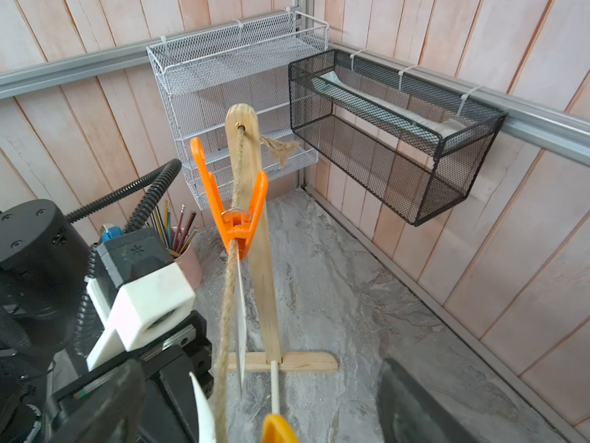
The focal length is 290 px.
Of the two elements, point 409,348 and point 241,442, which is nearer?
point 241,442

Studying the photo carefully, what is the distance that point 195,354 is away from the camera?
20.1 cm

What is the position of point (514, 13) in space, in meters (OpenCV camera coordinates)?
(0.262, -0.235, 0.376)

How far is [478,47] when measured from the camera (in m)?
0.418

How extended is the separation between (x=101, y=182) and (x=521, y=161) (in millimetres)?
738

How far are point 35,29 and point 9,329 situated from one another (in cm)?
47.6

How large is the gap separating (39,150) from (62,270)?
1.537 ft

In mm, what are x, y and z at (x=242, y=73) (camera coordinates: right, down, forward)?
(-96, -248, 506)

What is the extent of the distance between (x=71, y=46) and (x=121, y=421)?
23.28 inches

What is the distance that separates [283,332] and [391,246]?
1.011 ft

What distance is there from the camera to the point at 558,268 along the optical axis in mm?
446

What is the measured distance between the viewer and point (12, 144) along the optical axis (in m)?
0.464

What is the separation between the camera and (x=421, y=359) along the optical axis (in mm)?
561

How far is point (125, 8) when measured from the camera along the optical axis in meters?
0.457

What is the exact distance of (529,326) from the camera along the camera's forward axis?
20.14 inches

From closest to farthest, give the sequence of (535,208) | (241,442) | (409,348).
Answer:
(535,208) < (241,442) < (409,348)

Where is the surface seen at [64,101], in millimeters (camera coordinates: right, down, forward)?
(-417, -201, 473)

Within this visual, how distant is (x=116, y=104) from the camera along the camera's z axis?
0.522 meters

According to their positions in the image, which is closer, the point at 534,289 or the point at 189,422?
the point at 189,422

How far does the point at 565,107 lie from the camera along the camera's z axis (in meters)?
0.376

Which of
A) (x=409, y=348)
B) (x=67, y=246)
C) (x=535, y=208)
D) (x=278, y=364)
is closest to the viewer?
(x=67, y=246)

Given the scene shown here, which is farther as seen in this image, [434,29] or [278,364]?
[278,364]

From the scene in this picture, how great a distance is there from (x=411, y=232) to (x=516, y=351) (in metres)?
0.245
